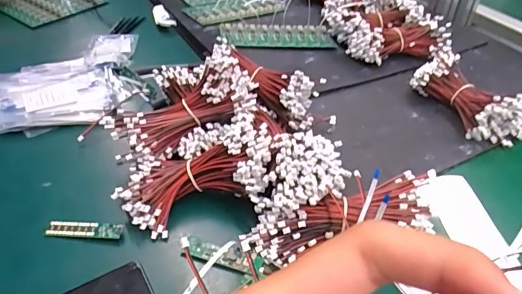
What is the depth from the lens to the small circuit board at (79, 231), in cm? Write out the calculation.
Opposite edges: (47, 227), (123, 231)
Physical size across the view ≈ 8.0 cm
Apparent size = √((123 - 47)² + (231 - 227)²) = 76 px
Focal length ≈ 410 px
Depth = focal length × physical size / apparent size = 410 × 8.0 / 76 = 43.2 cm
